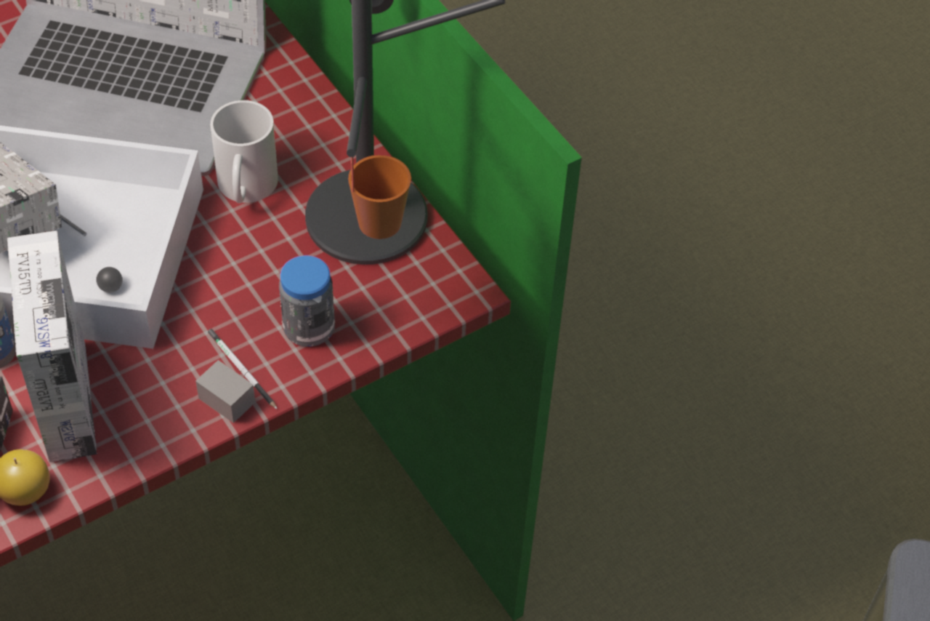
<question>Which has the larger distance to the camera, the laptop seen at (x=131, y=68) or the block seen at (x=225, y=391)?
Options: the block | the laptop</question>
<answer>the laptop</answer>
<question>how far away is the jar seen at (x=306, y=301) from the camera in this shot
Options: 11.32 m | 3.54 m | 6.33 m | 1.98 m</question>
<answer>1.98 m</answer>
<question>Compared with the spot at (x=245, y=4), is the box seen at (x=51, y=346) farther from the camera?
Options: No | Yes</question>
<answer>No</answer>
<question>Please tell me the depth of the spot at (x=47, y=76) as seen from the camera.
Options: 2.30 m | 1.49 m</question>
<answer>2.30 m</answer>
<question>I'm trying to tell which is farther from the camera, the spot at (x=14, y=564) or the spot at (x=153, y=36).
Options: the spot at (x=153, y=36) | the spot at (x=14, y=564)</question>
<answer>the spot at (x=14, y=564)</answer>
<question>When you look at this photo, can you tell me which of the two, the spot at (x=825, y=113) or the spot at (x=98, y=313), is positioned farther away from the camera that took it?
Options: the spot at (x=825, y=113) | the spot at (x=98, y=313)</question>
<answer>the spot at (x=825, y=113)</answer>
